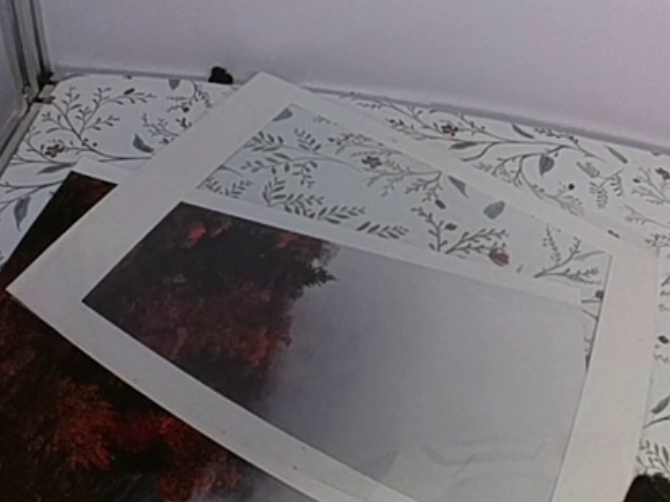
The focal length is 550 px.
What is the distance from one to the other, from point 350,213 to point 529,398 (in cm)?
18.1

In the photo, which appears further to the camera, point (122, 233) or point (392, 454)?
point (122, 233)

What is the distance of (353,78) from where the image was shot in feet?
1.683

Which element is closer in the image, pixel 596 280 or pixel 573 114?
pixel 596 280

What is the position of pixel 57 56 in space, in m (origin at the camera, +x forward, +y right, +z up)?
(0.490, -0.283, 0.192)

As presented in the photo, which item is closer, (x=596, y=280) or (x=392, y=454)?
(x=392, y=454)

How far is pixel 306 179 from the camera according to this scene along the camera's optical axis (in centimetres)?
42.0

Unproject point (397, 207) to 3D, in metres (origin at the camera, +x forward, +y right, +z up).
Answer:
(0.414, 0.047, 0.033)

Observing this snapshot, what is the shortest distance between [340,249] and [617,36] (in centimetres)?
33.9

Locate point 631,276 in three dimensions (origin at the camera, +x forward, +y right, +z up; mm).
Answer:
(399, 237, -22)

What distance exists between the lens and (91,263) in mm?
344

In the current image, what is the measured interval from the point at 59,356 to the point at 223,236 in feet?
0.448

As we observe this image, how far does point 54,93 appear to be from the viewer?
17.80 inches

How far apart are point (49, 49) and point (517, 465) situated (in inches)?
21.44

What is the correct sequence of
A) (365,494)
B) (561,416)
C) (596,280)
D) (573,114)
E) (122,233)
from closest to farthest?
(365,494) → (561,416) → (122,233) → (596,280) → (573,114)

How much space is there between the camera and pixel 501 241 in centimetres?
40.6

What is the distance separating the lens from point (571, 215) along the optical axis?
0.436 m

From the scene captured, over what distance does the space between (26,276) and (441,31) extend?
393mm

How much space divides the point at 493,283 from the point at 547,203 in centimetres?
11.1

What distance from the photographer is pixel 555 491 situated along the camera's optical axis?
0.932 feet

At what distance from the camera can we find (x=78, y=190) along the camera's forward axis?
38.2cm

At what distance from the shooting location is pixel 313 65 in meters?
0.503

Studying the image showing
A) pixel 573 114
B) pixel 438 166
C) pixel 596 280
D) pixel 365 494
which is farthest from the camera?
pixel 573 114
